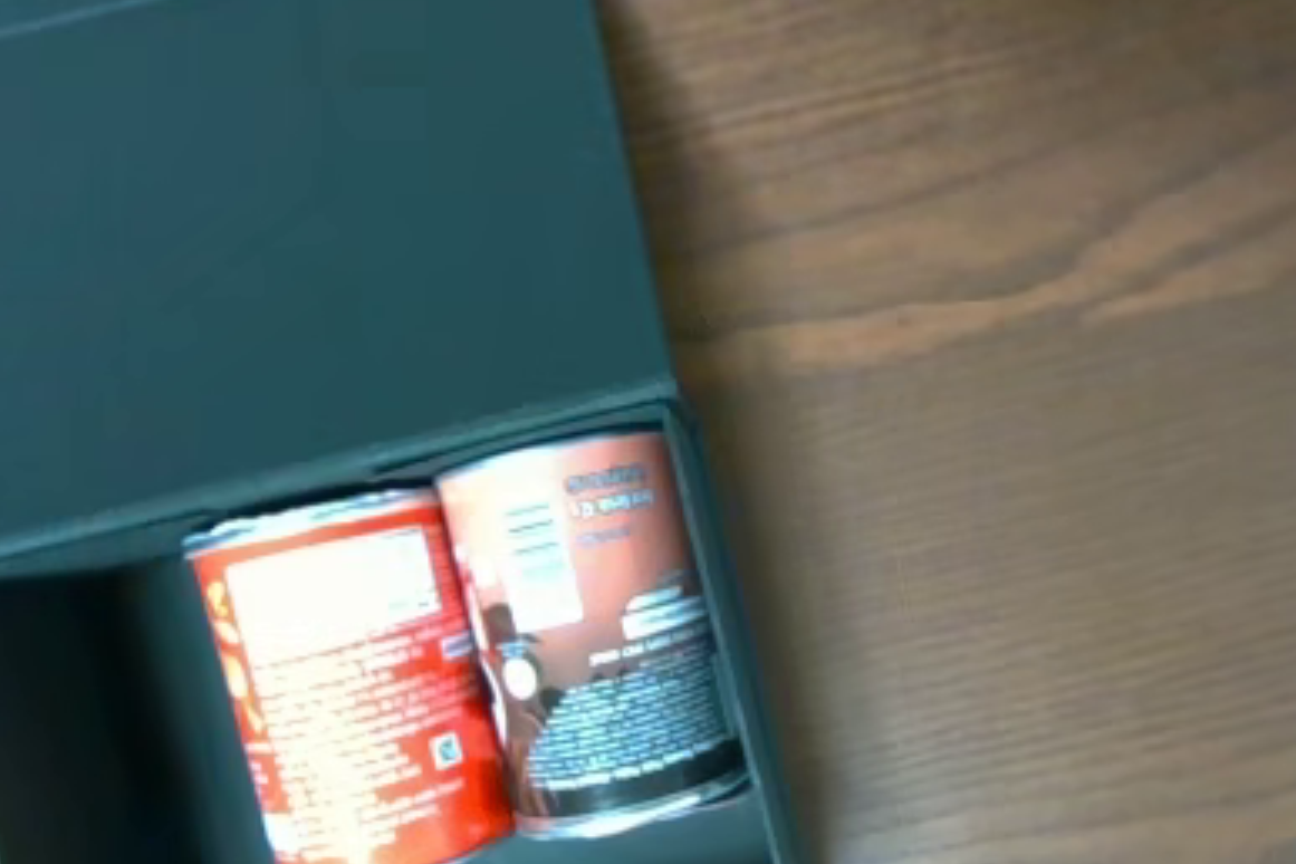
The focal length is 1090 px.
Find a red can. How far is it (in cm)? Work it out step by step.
Location: (333, 597)
Endpoints: (239, 726), (475, 659)
Apparent size = sqrt((475 - 239)^2 + (726 - 659)^2) = 245 px
Physical size ≈ 6.2 cm
Distance from the camera = focal length * physical size / apparent size = 1090 * 6.2 / 245 = 27.6 cm
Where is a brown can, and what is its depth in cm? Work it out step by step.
Location: (594, 627)
Endpoints: (550, 446), (637, 821)
Apparent size = sqrt((637 - 550)^2 + (821 - 446)^2) = 385 px
Physical size ≈ 9.9 cm
Distance from the camera = focal length * physical size / apparent size = 1090 * 9.9 / 385 = 28.0 cm
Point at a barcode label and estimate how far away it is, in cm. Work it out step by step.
Location: (540, 567)
Endpoints: (527, 508), (550, 627)
Apparent size = sqrt((550 - 527)^2 + (627 - 508)^2) = 121 px
Physical size ≈ 3.1 cm
Distance from the camera = focal length * physical size / apparent size = 1090 * 3.1 / 121 = 27.9 cm
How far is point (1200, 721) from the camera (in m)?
0.356
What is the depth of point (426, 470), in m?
0.281
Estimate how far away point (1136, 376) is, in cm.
34.8
